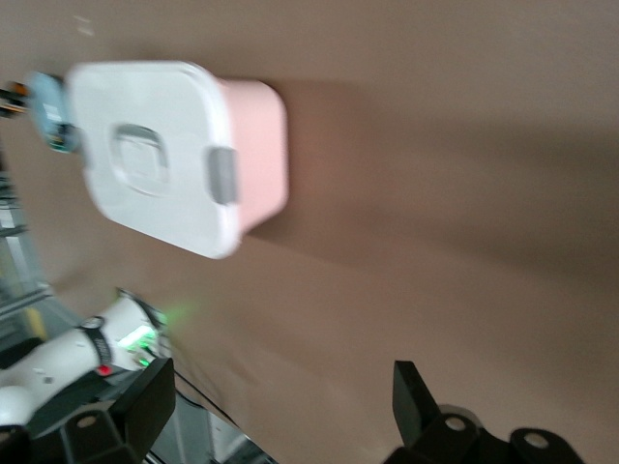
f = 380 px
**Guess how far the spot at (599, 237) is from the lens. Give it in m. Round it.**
I'd estimate 0.37 m.

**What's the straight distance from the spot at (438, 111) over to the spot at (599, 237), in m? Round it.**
approx 0.20 m

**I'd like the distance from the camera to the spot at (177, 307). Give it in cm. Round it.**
89 cm from the camera.

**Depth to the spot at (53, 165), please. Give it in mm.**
1020 mm or so.

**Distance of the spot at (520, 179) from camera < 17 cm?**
Nope.

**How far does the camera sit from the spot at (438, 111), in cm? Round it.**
The depth is 41 cm.

